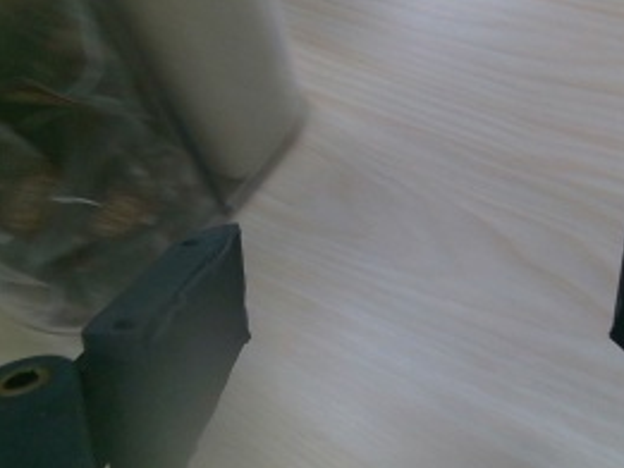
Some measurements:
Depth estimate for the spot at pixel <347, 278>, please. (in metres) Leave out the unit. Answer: 0.191
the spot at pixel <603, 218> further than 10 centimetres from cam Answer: Yes.
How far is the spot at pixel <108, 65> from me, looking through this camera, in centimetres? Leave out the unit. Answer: 14.9
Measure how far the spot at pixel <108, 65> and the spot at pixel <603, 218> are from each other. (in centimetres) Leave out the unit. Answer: 17.1
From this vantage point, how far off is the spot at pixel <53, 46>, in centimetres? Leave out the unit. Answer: 13.7
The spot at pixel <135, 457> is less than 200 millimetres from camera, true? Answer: Yes.
